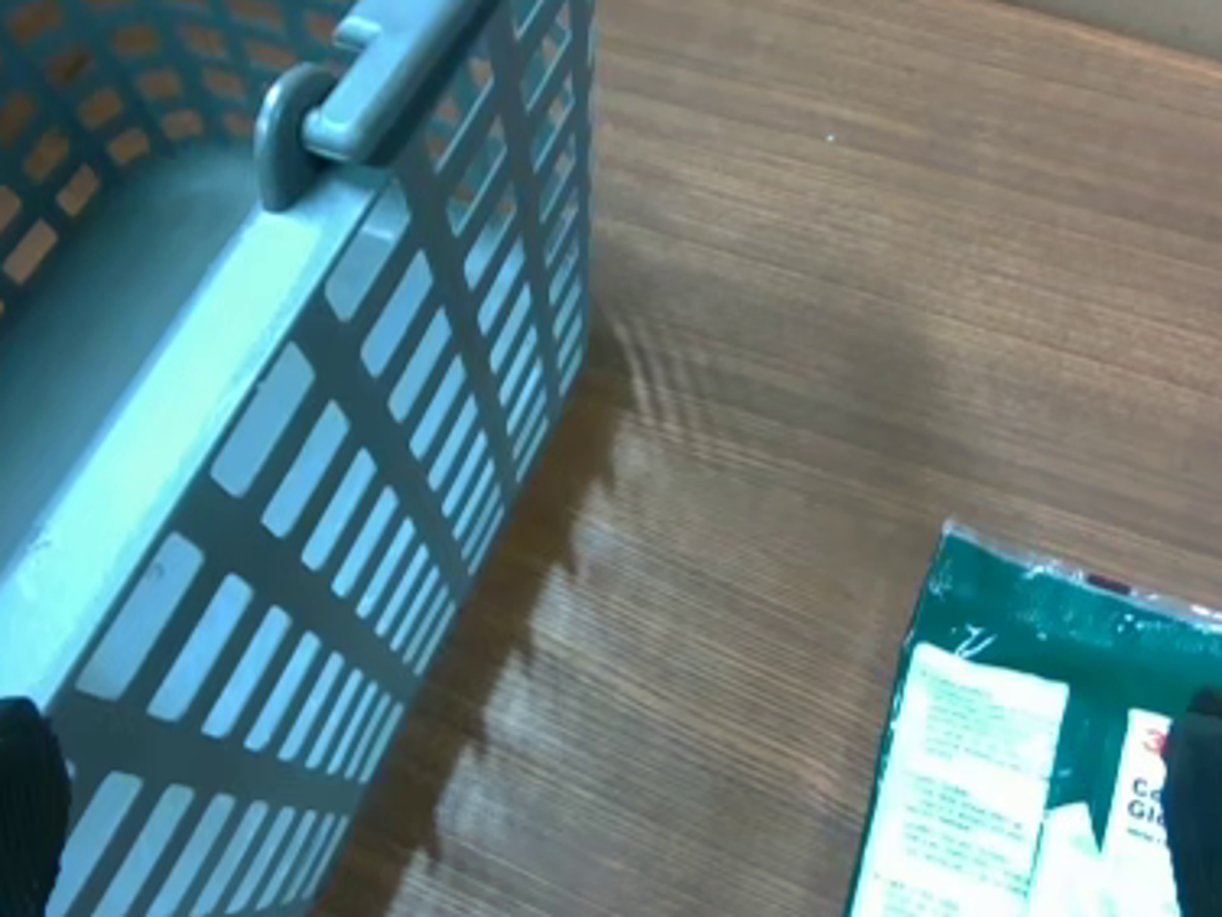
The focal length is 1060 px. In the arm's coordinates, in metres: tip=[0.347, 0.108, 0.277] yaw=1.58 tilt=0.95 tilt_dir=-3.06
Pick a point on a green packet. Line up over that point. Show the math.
Green packet: pixel (1041, 769)
Going straight down, the gripper lands at: (696, 897)
Offset right in the image ≈ 0.113 m
Offset up in the image ≈ 0.037 m
Image right, in the arm's axes = (cos(yaw), sin(yaw)) = (cos(1.58), sin(1.58)) = (-0.009, 1.000)
Image up, in the arm's axes = (-sin(yaw), cos(yaw)) = (-1.000, -0.009)
Move = offset right · image right + offset up · image up = 0.113 · (-0.009, 1.000) + 0.037 · (-1.000, -0.009) = (-0.038, 0.113) m
Target = tip + move = (0.347, 0.108) + (-0.038, 0.113) = (0.309, 0.221) m
Distance to move = √((-0.038)² + 0.113²) = 0.119 m
Already lined up (within 0.02 m)? 0.119 ≥ 0.02, so no
